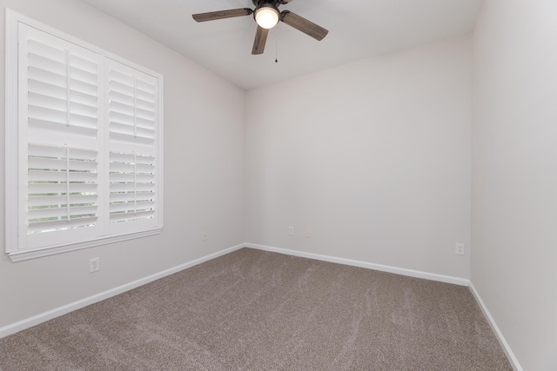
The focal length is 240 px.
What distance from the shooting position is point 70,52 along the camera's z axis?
197cm

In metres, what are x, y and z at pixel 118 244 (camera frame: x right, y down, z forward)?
(-1.55, 0.57, 2.34)

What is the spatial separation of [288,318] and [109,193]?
195cm

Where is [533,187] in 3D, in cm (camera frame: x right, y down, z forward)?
(133, 1, 126)

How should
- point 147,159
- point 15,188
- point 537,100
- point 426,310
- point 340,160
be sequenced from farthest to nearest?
point 340,160 → point 147,159 → point 426,310 → point 15,188 → point 537,100

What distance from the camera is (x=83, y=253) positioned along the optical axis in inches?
81.7

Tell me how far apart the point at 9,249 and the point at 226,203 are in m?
2.27

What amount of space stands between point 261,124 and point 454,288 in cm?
321

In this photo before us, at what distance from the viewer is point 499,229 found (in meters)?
1.71

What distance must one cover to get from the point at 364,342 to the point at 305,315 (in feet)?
1.61

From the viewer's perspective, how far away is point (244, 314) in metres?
1.96

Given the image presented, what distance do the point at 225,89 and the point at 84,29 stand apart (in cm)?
177

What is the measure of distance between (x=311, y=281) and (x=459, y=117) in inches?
91.9

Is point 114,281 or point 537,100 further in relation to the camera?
point 114,281

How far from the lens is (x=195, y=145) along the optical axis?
3113 mm

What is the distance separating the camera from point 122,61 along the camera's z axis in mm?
2322

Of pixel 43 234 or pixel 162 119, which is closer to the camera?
pixel 43 234

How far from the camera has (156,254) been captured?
267cm

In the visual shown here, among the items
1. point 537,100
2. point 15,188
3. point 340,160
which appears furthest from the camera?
point 340,160

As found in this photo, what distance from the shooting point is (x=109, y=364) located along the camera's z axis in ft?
4.63

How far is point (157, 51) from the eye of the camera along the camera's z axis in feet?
8.72

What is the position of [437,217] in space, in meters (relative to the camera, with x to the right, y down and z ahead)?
(1.74, 0.35, 2.63)

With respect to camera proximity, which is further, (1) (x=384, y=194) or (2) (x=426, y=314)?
(1) (x=384, y=194)
